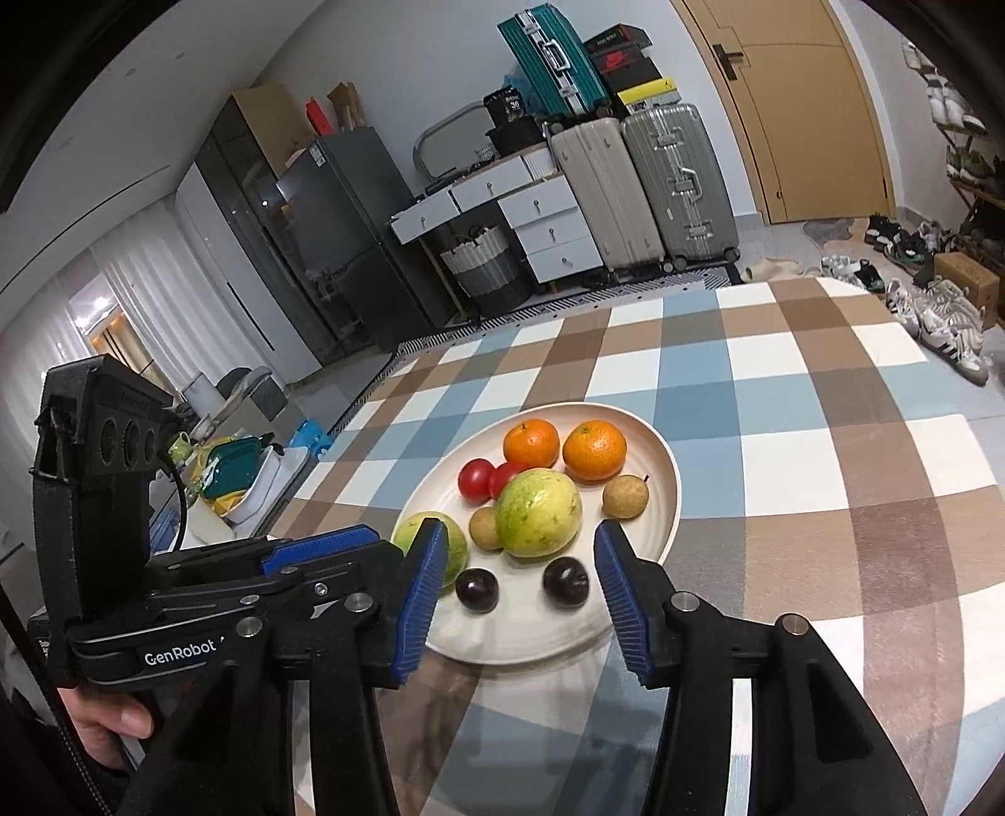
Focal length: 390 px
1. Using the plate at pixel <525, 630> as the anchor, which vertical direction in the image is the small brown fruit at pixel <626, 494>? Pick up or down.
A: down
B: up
B: up
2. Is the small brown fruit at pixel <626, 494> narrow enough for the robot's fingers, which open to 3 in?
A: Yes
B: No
A: Yes
